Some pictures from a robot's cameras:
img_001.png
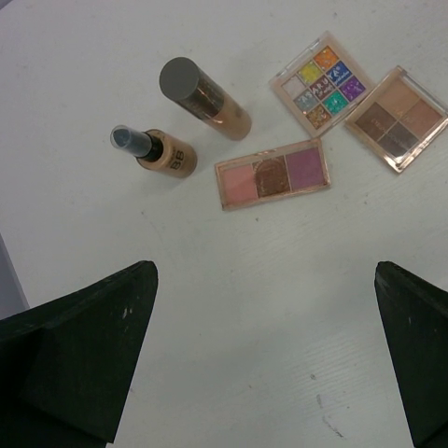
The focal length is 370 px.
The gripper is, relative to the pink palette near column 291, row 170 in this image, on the left.
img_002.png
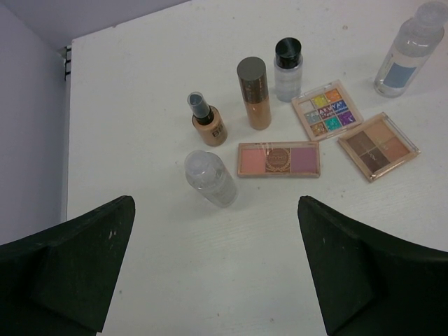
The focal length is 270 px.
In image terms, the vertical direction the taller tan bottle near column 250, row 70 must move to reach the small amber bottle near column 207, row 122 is down.
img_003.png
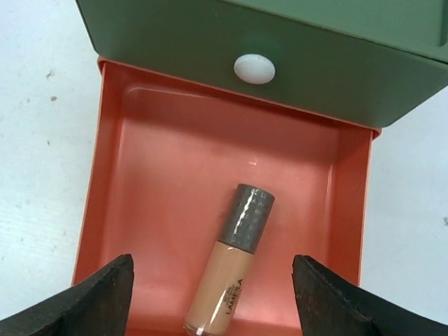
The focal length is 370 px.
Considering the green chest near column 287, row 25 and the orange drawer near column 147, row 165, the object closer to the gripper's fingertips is the green chest.
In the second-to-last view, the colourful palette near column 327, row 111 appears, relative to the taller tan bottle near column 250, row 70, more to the right.
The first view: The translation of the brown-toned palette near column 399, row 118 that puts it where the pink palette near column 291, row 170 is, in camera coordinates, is 9.4 cm left, 4.2 cm down and 2.0 cm forward.
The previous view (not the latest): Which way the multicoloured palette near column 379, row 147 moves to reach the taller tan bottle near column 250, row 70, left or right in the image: left.
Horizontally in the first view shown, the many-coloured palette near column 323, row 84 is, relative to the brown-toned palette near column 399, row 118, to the left.
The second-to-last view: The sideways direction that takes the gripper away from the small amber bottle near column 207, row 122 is right.
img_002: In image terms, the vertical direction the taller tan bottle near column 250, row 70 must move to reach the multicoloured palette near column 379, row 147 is down.
